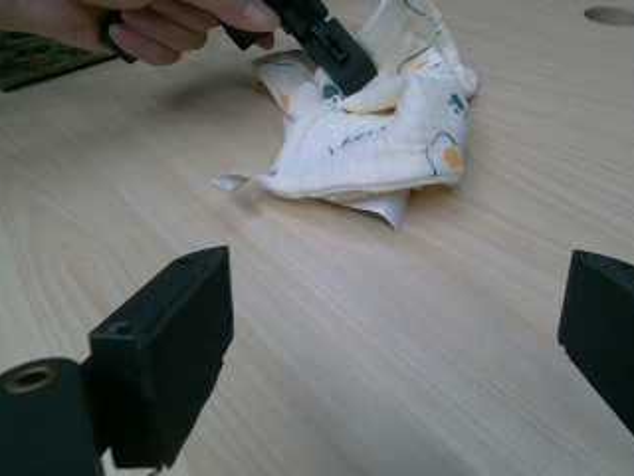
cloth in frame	yes
